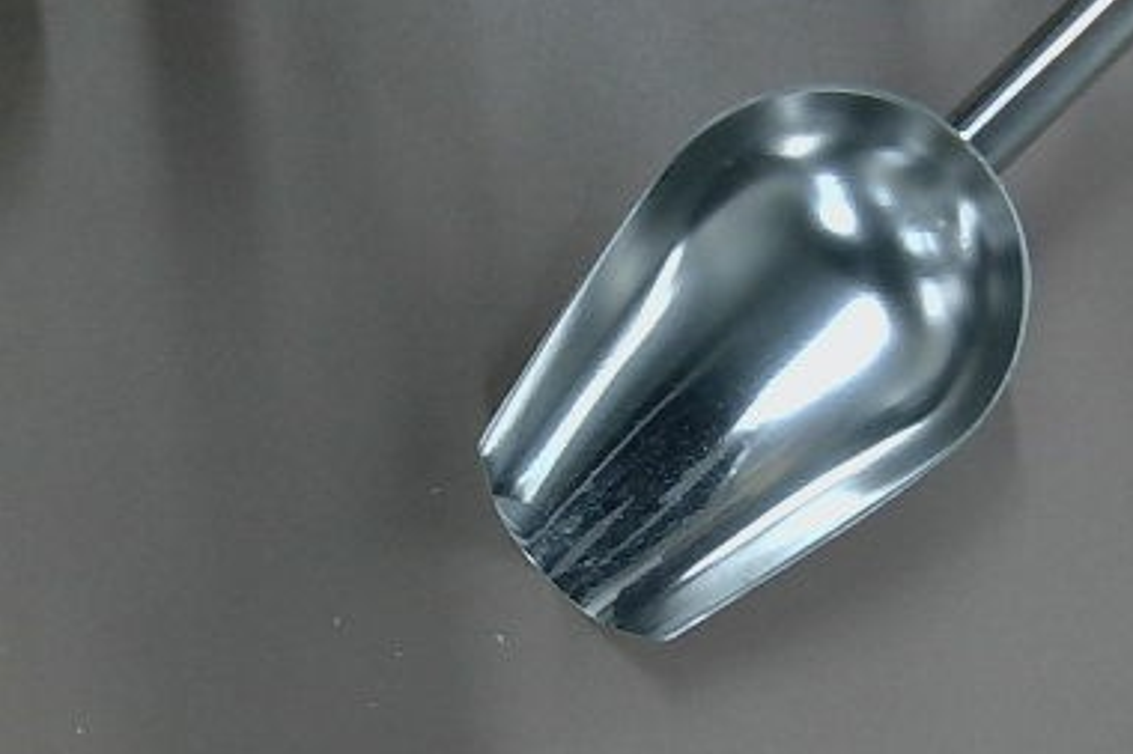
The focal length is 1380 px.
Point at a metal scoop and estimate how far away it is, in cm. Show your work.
Location: (794, 329)
Edges: (794, 90), (1024, 320)
Size in pixels = √((1024 − 794)² + (320 − 90)²) = 325 px
Real size ≈ 7.8 cm
Depth = focal length × real size ÷ size in pixels = 1380 × 7.8 ÷ 325 = 33.1 cm
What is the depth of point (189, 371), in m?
0.369
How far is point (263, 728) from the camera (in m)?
0.367
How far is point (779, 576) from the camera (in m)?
0.364
